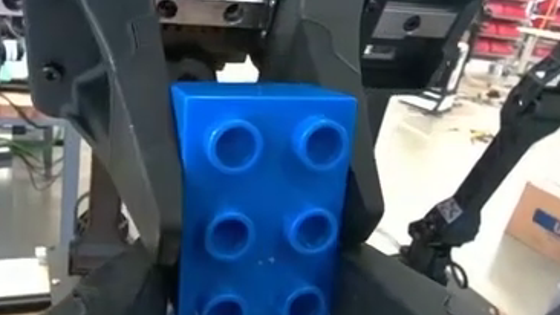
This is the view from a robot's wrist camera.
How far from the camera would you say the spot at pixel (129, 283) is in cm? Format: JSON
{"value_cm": 7.6}
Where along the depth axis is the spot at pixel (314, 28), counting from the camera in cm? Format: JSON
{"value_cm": 13.0}
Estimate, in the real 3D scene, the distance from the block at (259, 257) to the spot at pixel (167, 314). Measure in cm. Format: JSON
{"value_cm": 2.5}
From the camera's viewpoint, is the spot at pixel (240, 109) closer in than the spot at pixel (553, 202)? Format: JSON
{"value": true}
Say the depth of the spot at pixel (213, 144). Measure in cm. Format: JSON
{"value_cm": 8.8}
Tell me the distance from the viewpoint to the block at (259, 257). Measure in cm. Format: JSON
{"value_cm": 9.5}
